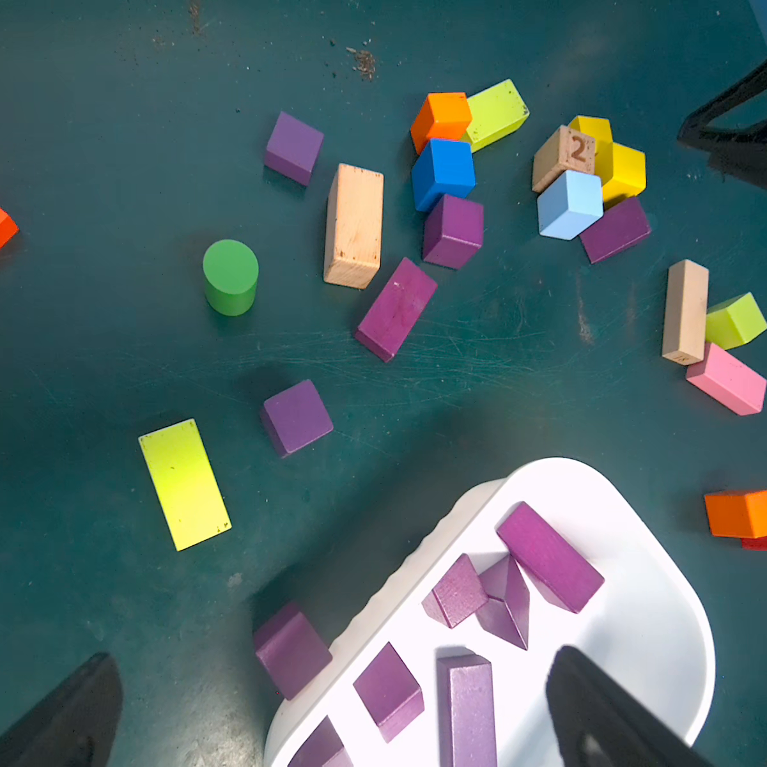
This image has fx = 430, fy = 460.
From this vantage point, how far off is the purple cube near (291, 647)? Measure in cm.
21.5 cm
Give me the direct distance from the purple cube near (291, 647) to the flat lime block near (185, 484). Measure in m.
0.094 m
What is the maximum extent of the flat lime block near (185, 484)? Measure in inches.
2.3 in
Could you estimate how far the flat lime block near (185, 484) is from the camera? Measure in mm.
225 mm
